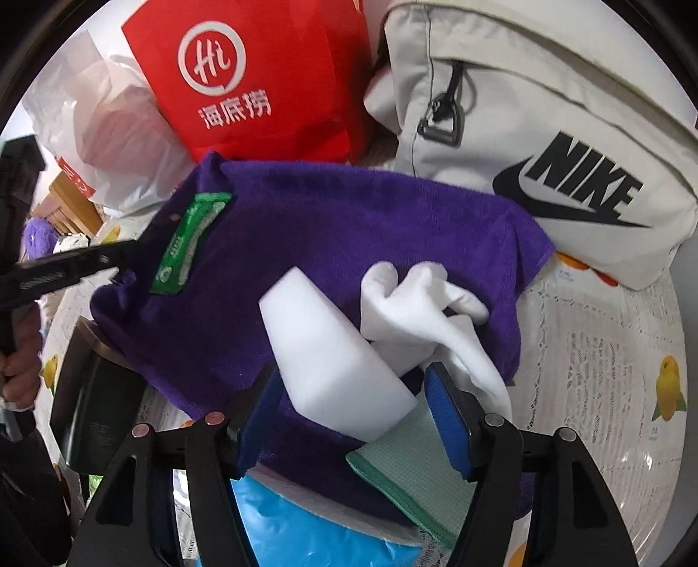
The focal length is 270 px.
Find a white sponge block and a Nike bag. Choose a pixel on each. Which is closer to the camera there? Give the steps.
White sponge block: at (338, 382), depth ~ 9.4 cm
Nike bag: at (493, 99), depth ~ 11.9 cm
Compare the depths: 9.4 < 11.9
Answer: white sponge block
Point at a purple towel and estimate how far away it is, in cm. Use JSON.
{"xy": [200, 343], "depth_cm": 18.0}
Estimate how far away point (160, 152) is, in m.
0.251
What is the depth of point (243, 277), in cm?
20.2
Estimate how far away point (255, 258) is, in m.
0.210
